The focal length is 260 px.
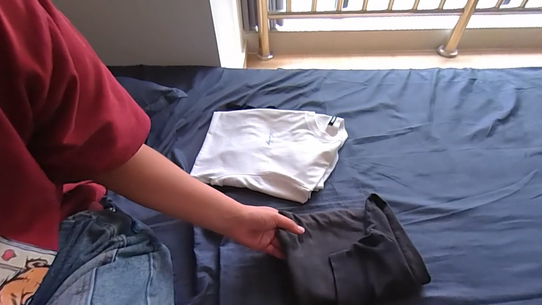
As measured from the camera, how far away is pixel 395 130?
0.712 meters

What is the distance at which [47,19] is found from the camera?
19.5cm

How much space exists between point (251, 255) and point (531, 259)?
504 millimetres

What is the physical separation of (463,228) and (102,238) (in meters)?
0.620

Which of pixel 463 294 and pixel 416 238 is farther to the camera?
pixel 416 238

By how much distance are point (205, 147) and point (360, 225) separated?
1.361 ft

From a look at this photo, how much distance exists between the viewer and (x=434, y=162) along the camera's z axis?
0.637 meters

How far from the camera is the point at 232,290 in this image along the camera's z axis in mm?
453

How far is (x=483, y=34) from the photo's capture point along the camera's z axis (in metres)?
1.639

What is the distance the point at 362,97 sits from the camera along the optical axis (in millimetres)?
817

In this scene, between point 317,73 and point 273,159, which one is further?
point 317,73

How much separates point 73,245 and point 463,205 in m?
0.682

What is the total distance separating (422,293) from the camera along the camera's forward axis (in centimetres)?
43.8

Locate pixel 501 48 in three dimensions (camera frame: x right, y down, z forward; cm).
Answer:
(147.8, -66.6, 168.8)

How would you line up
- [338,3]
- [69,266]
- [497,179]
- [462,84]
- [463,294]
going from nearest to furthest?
[69,266] → [463,294] → [497,179] → [462,84] → [338,3]

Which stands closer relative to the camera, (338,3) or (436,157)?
(436,157)

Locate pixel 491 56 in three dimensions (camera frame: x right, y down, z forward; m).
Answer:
(1.303, -0.571, 1.557)

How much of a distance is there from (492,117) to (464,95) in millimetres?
106

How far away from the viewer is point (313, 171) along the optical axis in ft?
1.980

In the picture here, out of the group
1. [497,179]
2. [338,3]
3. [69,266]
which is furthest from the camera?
[338,3]

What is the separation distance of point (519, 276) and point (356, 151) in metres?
0.372

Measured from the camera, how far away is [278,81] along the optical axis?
87.8cm

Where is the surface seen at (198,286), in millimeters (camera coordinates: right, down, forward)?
(-126, 234, 458)
